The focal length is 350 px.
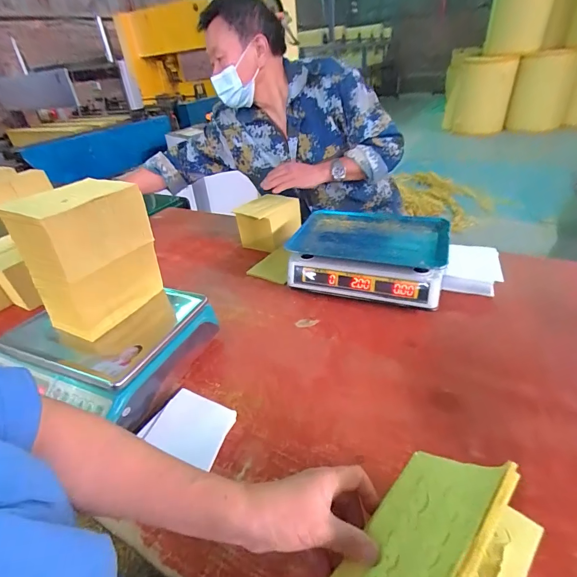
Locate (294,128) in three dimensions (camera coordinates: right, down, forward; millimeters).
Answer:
(15, -450, 981)

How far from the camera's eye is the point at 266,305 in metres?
0.771

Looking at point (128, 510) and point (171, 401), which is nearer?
point (128, 510)

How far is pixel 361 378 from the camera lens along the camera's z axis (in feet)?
1.863

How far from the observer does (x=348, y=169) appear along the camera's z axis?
0.983 meters

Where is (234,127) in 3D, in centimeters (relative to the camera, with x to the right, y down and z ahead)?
(-15.9, -47.3, 101.9)

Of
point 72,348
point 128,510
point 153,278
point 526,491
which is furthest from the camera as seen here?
point 153,278

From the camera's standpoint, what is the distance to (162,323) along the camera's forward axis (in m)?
0.614

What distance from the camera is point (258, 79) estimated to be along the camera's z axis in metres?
0.953

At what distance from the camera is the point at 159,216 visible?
4.100ft

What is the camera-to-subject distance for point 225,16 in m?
0.838

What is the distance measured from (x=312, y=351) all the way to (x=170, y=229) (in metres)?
0.719

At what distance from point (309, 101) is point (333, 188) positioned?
245 millimetres

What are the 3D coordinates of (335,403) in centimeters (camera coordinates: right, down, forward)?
(7.1, 17.7, 53.8)

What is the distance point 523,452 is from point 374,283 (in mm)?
363

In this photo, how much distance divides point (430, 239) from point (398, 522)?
0.581 m

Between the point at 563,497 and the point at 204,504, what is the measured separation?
405mm

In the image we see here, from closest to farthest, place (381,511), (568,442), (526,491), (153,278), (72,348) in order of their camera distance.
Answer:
(381,511) < (526,491) < (568,442) < (72,348) < (153,278)

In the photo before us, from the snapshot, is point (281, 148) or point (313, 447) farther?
point (281, 148)

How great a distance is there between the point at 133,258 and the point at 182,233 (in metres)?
0.525

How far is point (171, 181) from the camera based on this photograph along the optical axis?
107.1cm

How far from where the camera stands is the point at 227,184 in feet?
5.237
